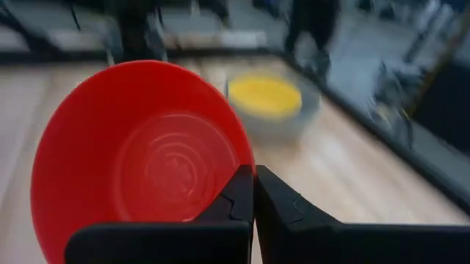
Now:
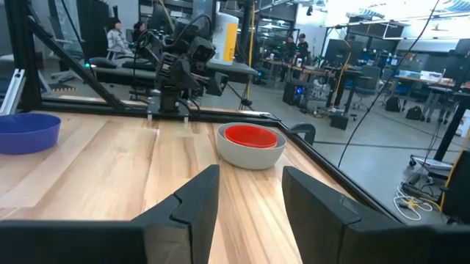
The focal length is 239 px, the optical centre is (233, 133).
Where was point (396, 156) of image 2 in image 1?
[367, 59]
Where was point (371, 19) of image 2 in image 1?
out of view
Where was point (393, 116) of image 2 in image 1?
[364, 14]
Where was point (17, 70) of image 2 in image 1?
out of view
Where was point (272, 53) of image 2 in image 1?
out of view
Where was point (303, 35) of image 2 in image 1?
out of view
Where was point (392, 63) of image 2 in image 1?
out of view
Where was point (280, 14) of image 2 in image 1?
out of view
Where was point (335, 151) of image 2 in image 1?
hidden
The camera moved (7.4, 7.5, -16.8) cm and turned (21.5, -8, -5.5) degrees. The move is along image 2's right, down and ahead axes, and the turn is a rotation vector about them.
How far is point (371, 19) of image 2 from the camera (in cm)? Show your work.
In image 1: out of view, so can't triangulate
Depth by eye ~ 478.2 cm
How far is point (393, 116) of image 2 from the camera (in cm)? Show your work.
In image 1: (364, 14)
Lens distortion: small
Corrected for the turn = (364, 14) rotated by (-21.5, 8, 5.5) degrees = (402, 121)
Parallax in x = 402 - 393 = 9 px, too small to triangulate
Depth by eye ~ 524.9 cm
